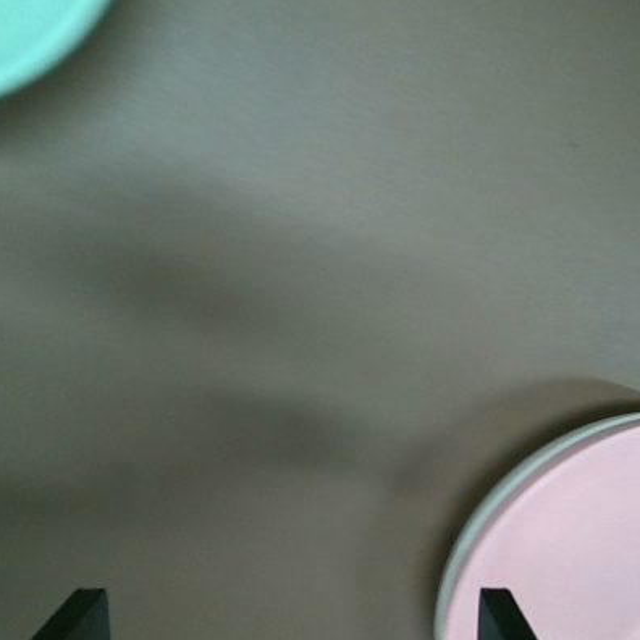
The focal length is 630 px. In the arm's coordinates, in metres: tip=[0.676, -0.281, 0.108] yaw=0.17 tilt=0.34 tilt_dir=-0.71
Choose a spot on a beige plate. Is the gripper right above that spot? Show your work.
Beige plate: at (446, 610)
Spot straight below the gripper: (250, 420)
Gap right in the image ≈ 0.084 m
Gap up in the image ≈ -0.096 m
Image right, in the arm's axes = (cos(yaw), sin(yaw)) = (cos(0.17), sin(0.17)) = (0.986, 0.169)
Image up, in the arm's axes = (-sin(yaw), cos(yaw)) = (-0.169, 0.986)
Move = gap right × image right + gap up × image up = 0.084 × (0.986, 0.169) + (-0.096) × (-0.169, 0.986) = (0.099, -0.080) m
Target = tip + move = (0.676, -0.281) + (0.099, -0.080) = (0.775, -0.361) m
Distance to move = √(0.099² + (-0.080)²) = 0.127 m
Lined up (within 0.02 m)? 0.127 ≥ 0.02, so no
